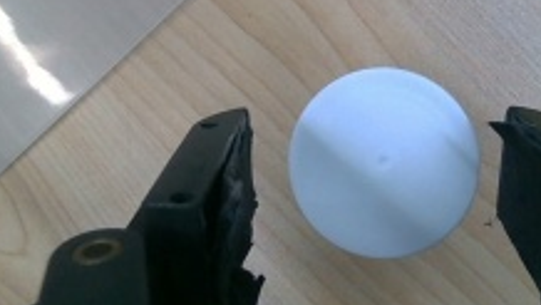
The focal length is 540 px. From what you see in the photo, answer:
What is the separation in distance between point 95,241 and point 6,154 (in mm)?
123

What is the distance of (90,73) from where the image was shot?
176 mm

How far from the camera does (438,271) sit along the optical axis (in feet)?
0.53

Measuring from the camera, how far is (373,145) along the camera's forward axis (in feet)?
0.37

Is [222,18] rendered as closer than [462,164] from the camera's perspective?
No

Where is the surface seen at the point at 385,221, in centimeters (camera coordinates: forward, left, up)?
(11.1, -2.4, -1.4)

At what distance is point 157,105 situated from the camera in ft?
0.57

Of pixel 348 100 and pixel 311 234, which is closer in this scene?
pixel 348 100

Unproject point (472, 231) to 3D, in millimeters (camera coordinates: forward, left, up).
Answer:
(160, -61, -24)

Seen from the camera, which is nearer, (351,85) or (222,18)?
(351,85)

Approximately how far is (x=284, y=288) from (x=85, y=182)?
70 mm

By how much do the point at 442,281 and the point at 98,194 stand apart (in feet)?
0.36

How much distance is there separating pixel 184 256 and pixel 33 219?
4.81 inches

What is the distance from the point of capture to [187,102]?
172 millimetres

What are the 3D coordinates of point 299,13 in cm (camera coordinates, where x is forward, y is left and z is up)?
(16.7, -0.9, 4.4)

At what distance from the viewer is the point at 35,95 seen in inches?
7.03

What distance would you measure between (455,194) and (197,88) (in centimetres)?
9.2

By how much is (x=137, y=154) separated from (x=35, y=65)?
0.144 feet

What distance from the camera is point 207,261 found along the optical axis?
2.98 inches

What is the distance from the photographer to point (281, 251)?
16.8cm

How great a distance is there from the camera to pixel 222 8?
17.0 centimetres
